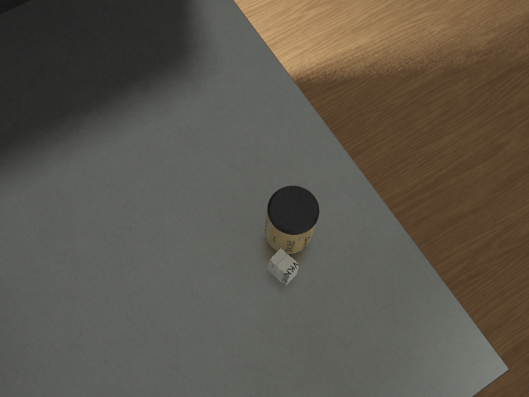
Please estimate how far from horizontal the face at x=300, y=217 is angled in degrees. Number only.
0

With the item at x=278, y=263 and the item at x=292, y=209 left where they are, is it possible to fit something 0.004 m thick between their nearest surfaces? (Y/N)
Y

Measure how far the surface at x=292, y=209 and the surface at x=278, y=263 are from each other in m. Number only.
0.083

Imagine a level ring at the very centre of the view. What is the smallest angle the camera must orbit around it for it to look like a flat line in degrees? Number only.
69

